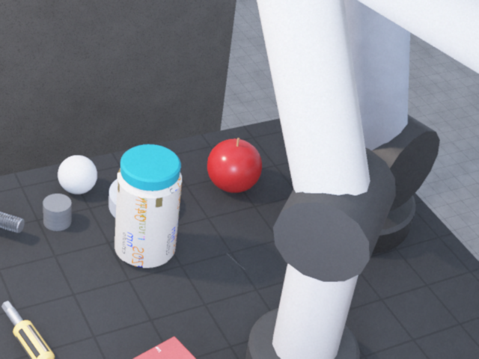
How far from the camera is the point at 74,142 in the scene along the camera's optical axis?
1.503 m

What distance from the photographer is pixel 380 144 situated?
3.155ft

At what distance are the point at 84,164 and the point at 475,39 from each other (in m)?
0.520

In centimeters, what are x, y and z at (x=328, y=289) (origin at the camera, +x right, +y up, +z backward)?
(7.4, -9.2, -79.4)

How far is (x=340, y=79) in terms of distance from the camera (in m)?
0.688

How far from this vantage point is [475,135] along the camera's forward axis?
2517mm

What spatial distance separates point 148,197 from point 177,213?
5.3 centimetres

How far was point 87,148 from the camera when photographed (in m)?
1.522

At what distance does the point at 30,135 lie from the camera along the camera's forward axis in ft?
4.774

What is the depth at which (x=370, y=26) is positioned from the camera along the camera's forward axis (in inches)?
32.81

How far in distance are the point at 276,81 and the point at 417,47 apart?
2225 mm

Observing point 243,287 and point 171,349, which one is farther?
point 243,287

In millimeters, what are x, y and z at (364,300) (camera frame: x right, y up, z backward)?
(130, -125, -984)

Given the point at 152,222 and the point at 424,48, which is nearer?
the point at 152,222

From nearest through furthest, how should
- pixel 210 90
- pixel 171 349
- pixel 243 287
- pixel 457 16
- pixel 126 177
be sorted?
pixel 457 16 → pixel 171 349 → pixel 126 177 → pixel 243 287 → pixel 210 90

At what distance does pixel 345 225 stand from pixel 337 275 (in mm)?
53

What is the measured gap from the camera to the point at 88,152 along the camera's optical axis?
1.529m
